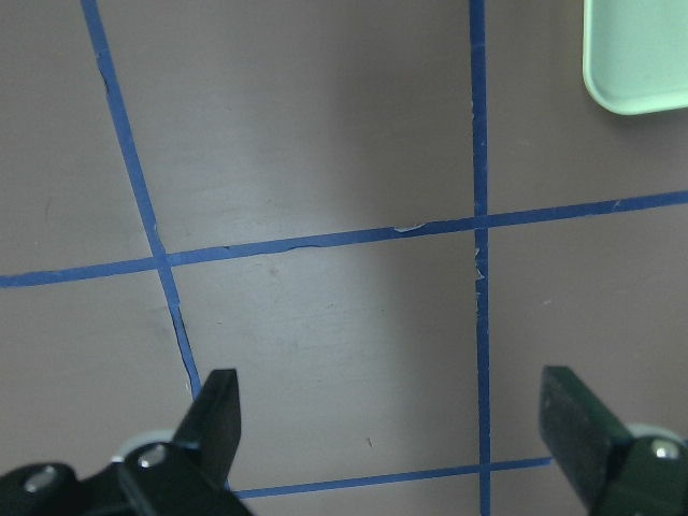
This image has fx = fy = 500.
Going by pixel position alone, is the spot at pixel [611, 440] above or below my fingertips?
Below

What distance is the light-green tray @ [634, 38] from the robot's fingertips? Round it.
About 0.30 m

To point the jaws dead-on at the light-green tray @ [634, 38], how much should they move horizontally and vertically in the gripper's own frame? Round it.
0.17 m to the right, 0.14 m up

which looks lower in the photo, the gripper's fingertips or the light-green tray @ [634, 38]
The gripper's fingertips

